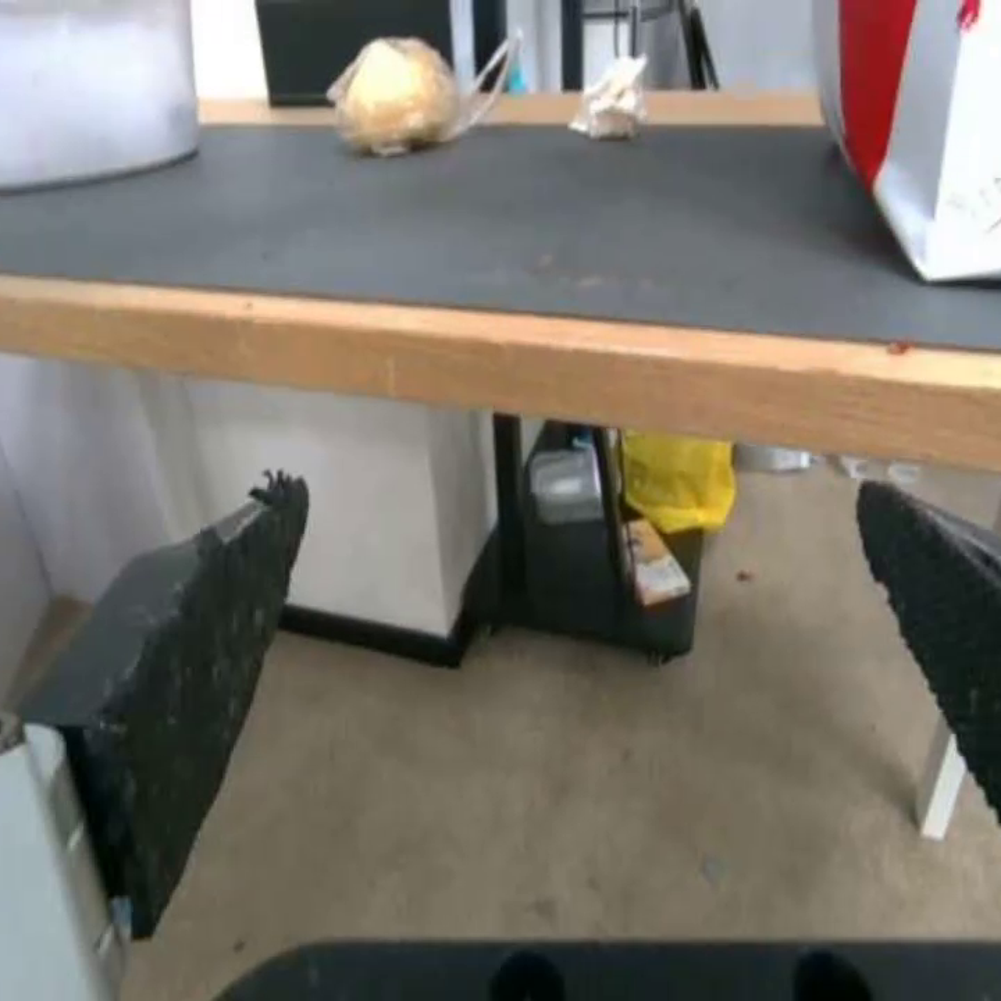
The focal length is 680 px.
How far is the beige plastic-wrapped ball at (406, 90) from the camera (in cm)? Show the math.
Physical span ~ 9.2 cm
Edges: (336, 111), (453, 77)
Span in the image = sqrt((453 - 336)**2 + (111 - 77)**2) = 122 px
Depth = focal length * physical span / span in the image = 680 * 9.2 / 122 = 51.3 cm
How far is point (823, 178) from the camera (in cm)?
40.0
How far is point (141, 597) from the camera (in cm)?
8.8
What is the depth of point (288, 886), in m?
1.004
